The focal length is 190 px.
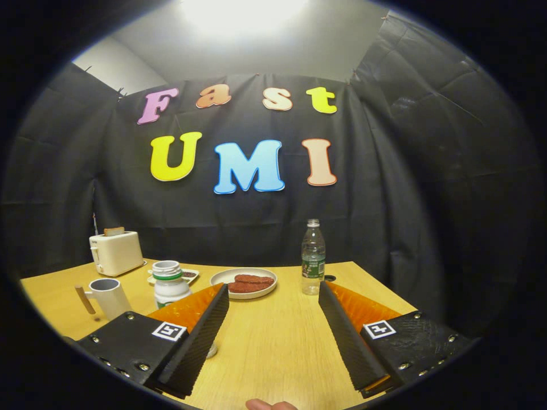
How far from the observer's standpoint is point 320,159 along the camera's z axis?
874 mm

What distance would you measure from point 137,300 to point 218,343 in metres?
0.269

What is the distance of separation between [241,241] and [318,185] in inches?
18.23

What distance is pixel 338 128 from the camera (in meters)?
0.891

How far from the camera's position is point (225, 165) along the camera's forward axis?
33.36 inches

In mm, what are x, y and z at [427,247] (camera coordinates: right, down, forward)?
(713, 215, 622)

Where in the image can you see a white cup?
(109, 296)

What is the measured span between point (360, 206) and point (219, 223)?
0.676 metres

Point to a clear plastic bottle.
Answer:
(313, 257)

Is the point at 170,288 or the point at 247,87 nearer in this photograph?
the point at 170,288

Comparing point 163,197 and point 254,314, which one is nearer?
point 254,314

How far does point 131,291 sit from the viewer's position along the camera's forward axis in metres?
0.356

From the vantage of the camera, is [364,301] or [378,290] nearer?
[364,301]

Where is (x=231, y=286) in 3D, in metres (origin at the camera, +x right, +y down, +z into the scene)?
(-0.111, 0.244, 0.441)

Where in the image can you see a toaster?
(115,252)

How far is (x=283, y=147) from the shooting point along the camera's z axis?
0.871m

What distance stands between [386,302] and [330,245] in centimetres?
54.0

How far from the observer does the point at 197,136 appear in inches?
33.69

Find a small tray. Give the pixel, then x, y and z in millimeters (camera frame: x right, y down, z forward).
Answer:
(190, 276), at (-262, 255, 506)

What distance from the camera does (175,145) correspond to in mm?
847

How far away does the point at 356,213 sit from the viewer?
84.1 cm
